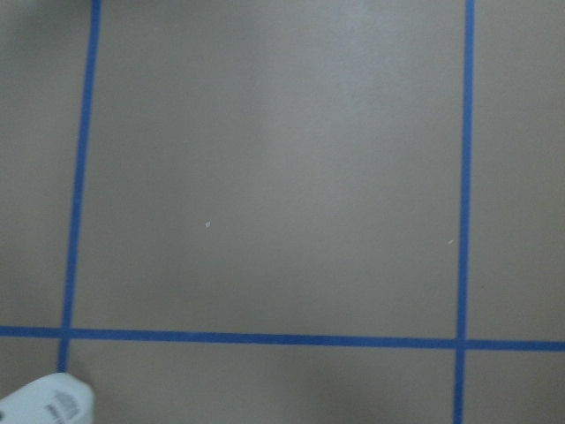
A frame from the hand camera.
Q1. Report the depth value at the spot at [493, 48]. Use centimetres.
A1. About 43.8 cm.

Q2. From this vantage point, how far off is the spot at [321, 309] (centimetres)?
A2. About 41.0 cm.

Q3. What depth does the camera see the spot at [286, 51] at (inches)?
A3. About 17.0 in.

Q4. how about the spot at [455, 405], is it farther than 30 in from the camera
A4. No.

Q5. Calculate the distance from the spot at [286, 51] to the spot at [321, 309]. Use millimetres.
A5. About 272 mm.

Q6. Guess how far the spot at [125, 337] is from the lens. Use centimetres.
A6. About 40.4 cm.

